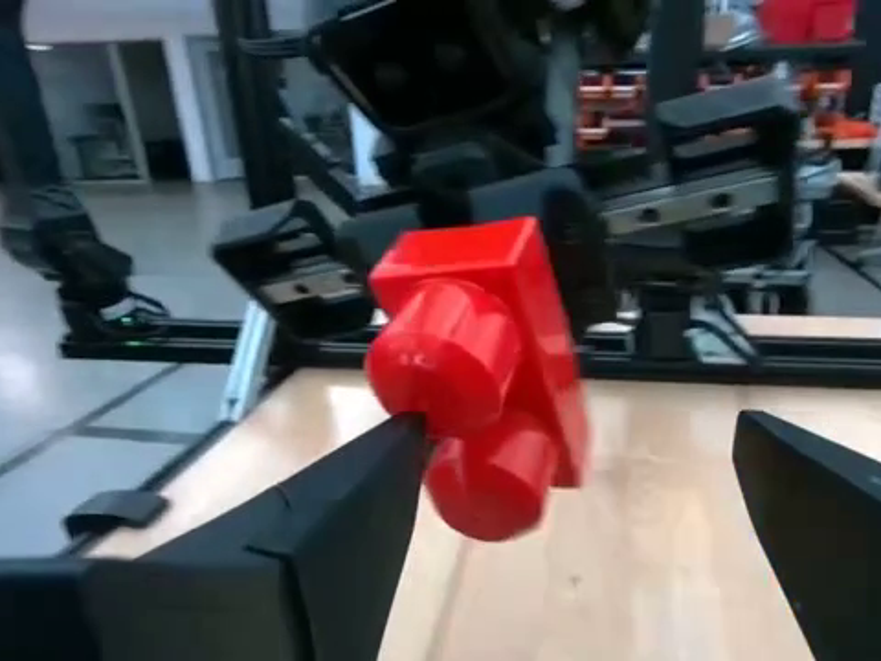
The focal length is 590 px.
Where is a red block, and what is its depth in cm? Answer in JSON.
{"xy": [470, 357], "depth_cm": 10.2}
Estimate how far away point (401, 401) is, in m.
0.10
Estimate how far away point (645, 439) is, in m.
0.45
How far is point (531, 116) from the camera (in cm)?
17.4
